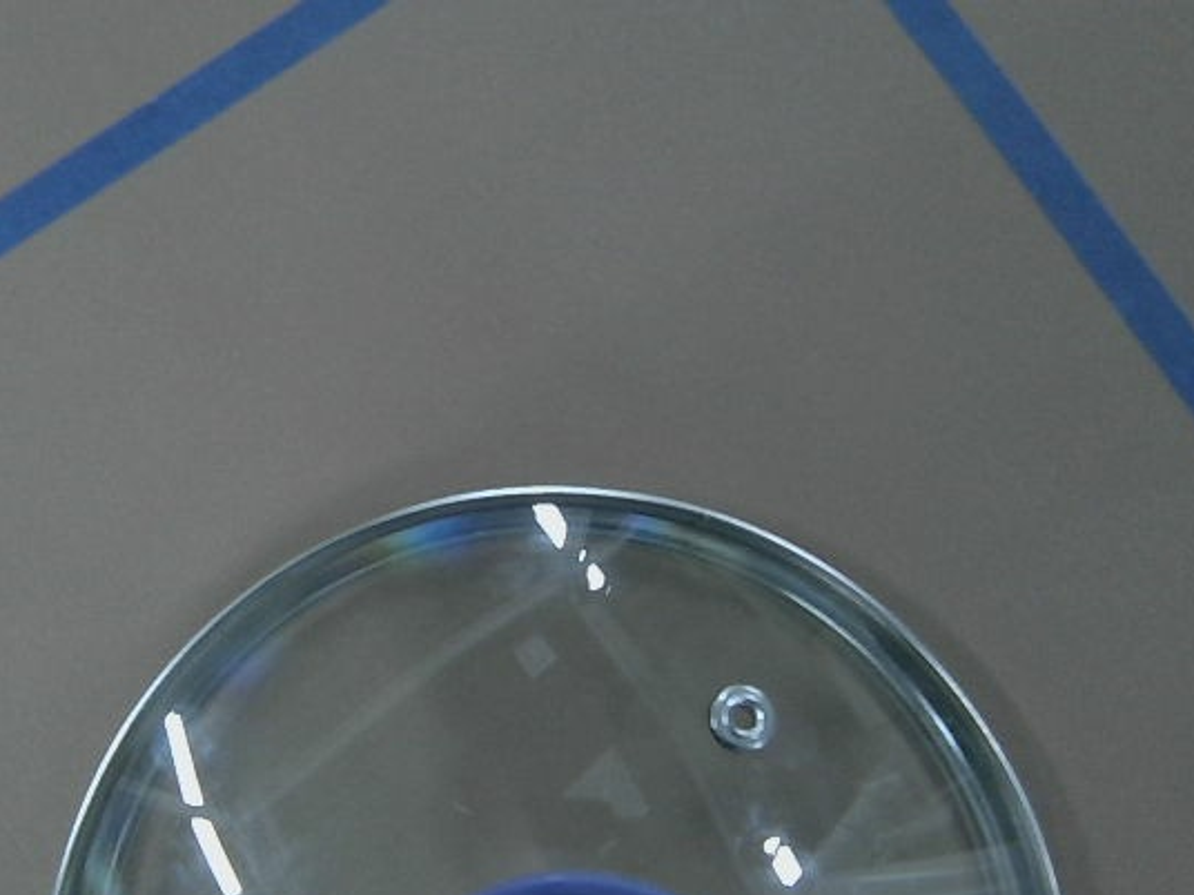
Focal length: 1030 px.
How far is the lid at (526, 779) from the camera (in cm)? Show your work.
Actual size ≈ 16.9 cm
Opposite edges: (96, 779), (1014, 779)
Apparent size = 1014 − 96 = 918 px
Depth = focal length × actual size ÷ apparent size = 1030 × 16.9 ÷ 918 = 19.0 cm
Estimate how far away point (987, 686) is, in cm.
19.3
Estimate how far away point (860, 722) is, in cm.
19.1
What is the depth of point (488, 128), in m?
0.20
